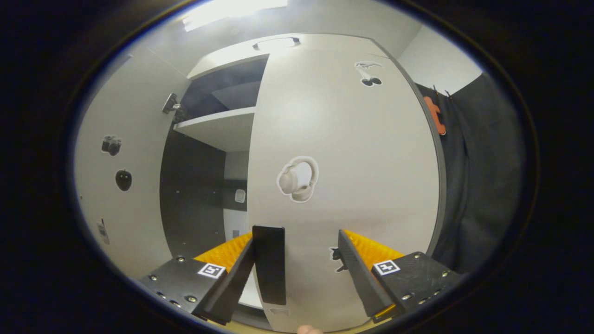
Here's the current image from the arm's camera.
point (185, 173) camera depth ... 302 mm
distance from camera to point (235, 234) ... 460 mm
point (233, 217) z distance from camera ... 467 mm
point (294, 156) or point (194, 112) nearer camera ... Point (294, 156)
